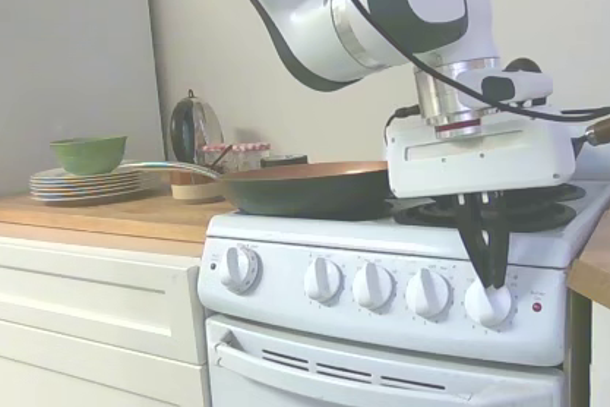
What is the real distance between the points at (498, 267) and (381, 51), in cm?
24.3
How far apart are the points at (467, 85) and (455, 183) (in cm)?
10.2
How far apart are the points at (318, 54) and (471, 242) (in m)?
0.24
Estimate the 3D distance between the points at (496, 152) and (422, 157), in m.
0.09
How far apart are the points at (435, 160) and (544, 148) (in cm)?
12.0
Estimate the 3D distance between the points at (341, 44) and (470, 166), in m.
0.17
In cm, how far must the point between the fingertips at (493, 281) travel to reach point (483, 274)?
1.6
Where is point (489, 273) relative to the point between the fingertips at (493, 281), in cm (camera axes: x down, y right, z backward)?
-1.1, -0.6, 1.1
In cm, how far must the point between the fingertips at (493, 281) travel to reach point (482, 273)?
1.7
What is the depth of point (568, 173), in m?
0.52
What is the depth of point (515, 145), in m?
0.53
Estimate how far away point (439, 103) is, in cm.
54.3
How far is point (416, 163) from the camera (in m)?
0.60
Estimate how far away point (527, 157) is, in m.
0.52
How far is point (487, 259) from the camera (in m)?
0.57
